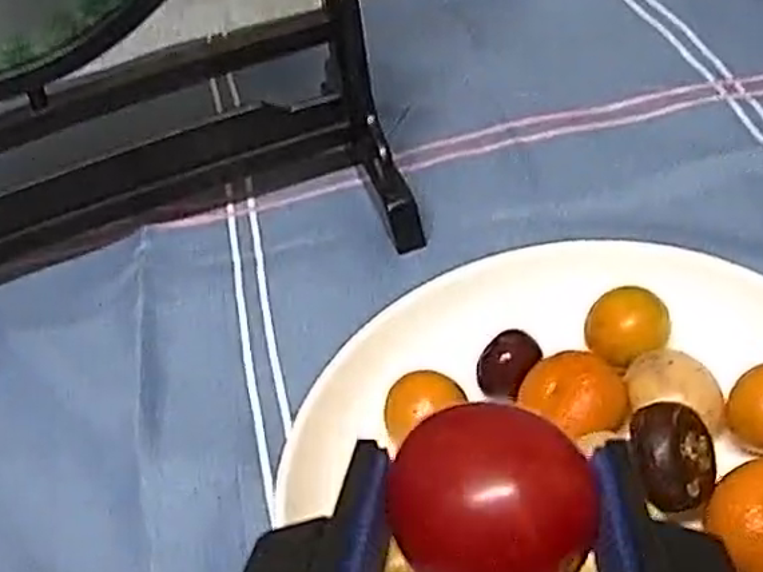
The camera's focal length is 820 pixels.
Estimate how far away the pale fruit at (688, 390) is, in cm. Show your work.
Real size ~ 4.2 cm
Endpoints: (625, 373), (723, 400)
Size in pixels = sqrt((723 - 625)**2 + (400 - 373)**2) = 102 px
Depth = focal length * real size / size in pixels = 820 * 4.2 / 102 = 33.8 cm
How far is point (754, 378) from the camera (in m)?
0.32
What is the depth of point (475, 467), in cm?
10.6
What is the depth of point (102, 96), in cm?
39.2
